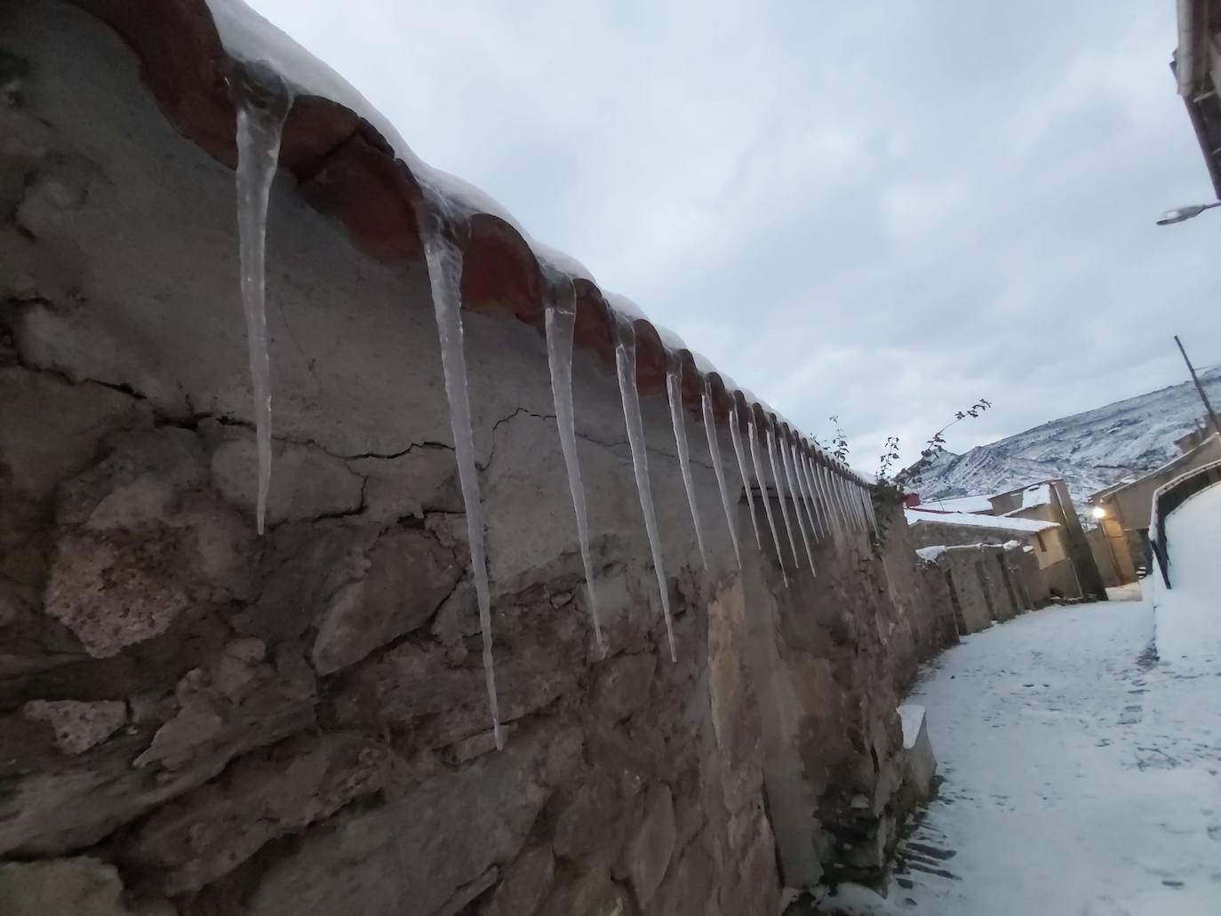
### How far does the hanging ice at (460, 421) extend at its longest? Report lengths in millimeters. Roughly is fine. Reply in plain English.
Lengthwise, the hanging ice at (460, 421) comes in at around 623 millimetres.

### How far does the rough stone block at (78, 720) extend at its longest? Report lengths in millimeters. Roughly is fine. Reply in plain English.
Lengthwise, the rough stone block at (78, 720) comes in at around 101 millimetres.

